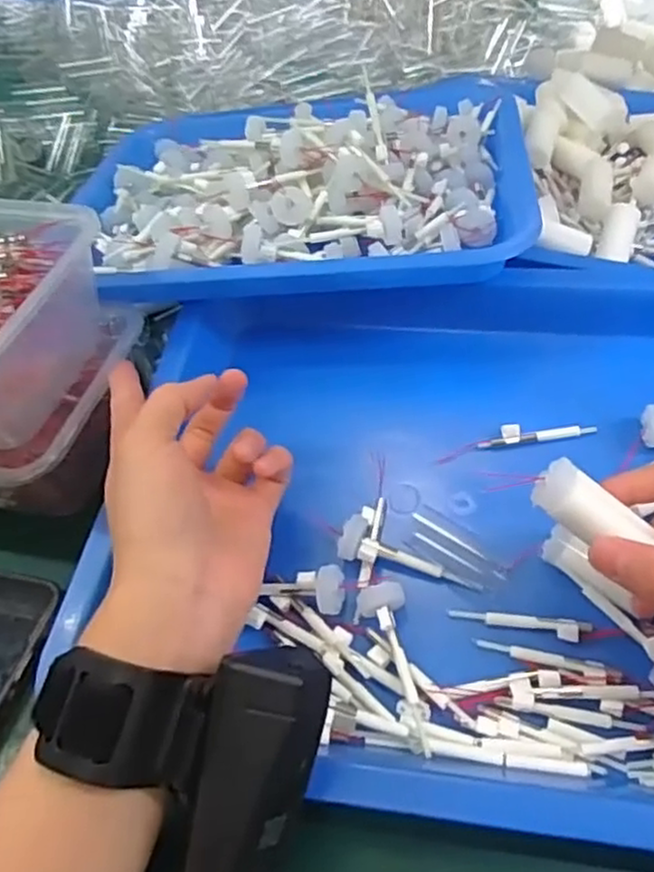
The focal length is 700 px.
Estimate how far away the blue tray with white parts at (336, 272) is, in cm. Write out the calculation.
Edges: (74, 201), (531, 169)
Physical size: about 28.4 cm
Size in pixels = sqrt((531 - 74)^2 + (201 - 169)^2) = 458 px
Depth = focal length * physical size / size in pixels = 700 * 28.4 / 458 = 43.4 cm
